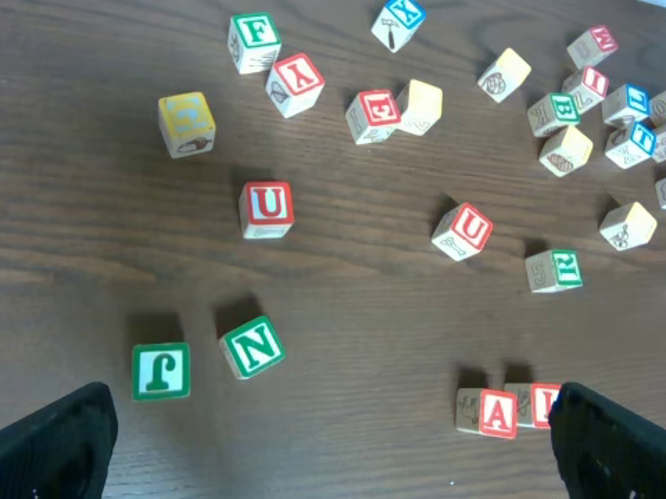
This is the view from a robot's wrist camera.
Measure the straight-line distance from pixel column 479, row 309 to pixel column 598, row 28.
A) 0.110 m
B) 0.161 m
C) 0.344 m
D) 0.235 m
C
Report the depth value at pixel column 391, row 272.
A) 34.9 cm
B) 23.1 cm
A
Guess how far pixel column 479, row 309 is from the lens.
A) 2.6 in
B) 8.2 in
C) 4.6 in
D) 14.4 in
D
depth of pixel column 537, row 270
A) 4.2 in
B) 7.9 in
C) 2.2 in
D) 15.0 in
D
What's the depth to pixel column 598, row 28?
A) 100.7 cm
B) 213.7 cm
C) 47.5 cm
C
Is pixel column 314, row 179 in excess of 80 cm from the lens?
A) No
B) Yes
A
